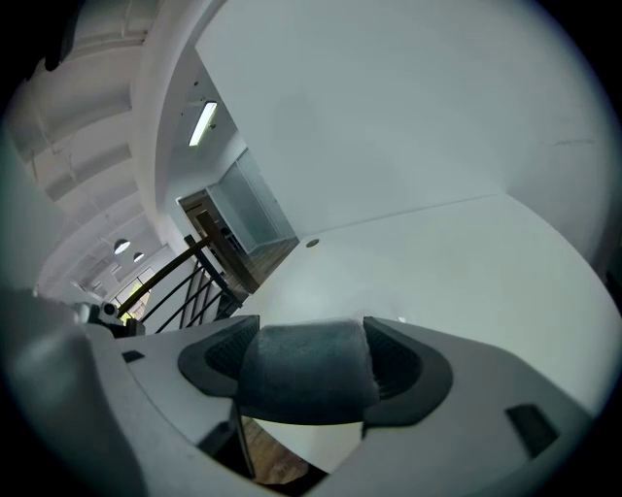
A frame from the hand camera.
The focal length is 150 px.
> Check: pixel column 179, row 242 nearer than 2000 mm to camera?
No
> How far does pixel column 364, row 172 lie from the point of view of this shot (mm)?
445 mm
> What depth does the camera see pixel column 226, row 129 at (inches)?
107.0 in
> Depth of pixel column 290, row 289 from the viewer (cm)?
39.2 cm
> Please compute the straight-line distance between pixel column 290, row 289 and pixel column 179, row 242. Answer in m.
5.529 m
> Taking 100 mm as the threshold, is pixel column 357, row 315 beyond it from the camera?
Yes
